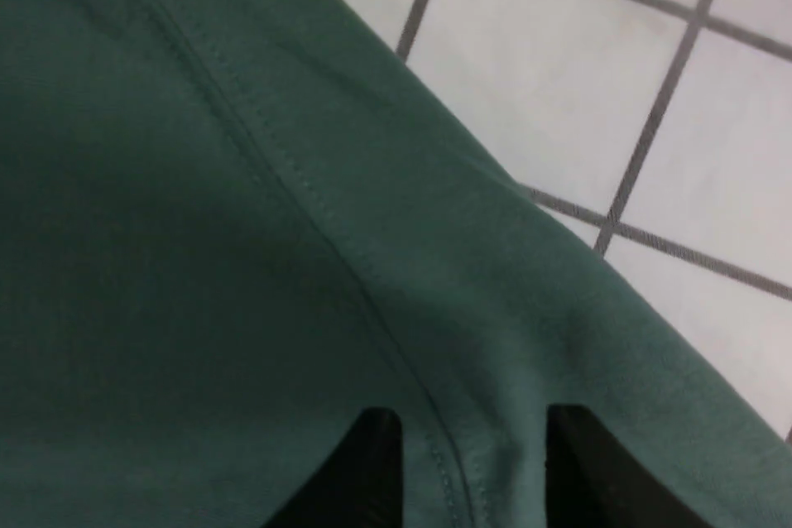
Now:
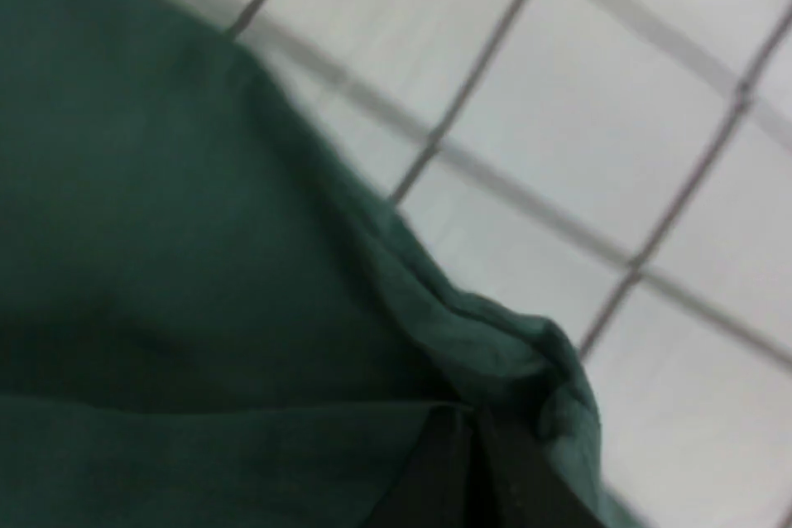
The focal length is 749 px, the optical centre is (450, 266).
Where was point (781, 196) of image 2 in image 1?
out of view
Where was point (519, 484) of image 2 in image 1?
on the gripper
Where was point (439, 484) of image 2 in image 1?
on the gripper
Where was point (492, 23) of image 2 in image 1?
out of view
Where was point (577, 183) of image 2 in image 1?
out of view
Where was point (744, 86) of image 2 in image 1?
out of view
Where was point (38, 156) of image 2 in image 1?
out of view
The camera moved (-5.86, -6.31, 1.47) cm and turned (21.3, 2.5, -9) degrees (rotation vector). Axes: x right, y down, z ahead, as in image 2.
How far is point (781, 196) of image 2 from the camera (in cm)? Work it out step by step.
Match in image 1: out of view, so can't triangulate
Depth ≈ 14.6 cm
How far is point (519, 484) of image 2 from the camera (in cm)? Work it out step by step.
Match in image 1: it moves with the camera, so can't triangulate
Depth ≈ 8.9 cm
